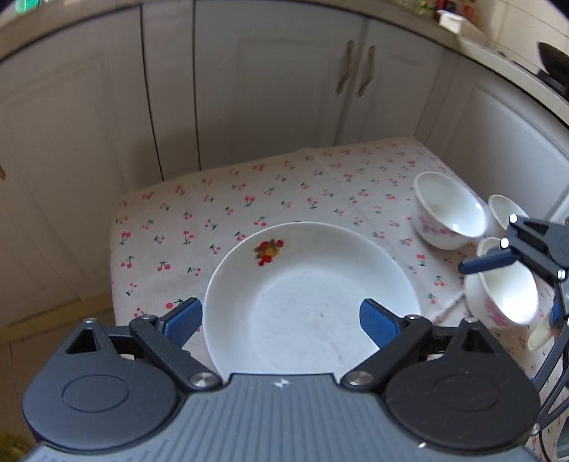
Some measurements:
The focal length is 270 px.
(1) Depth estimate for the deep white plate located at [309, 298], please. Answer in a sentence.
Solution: The distance between the lens and the deep white plate located at [309, 298] is 241 mm.
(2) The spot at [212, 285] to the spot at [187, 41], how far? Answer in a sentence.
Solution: The vector from the spot at [212, 285] to the spot at [187, 41] has a length of 405 mm.
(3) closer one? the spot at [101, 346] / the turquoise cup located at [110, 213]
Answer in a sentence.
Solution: I can't answer that: there isn't a turquoise cup in the photo.
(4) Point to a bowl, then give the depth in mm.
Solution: [448, 213], 321 mm
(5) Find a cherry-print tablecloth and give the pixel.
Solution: [284, 185]
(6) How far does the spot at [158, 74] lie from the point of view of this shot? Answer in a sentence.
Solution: The distance between the lens and the spot at [158, 74] is 355 mm.
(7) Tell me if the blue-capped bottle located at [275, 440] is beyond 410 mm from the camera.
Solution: I can't see the blue-capped bottle here.
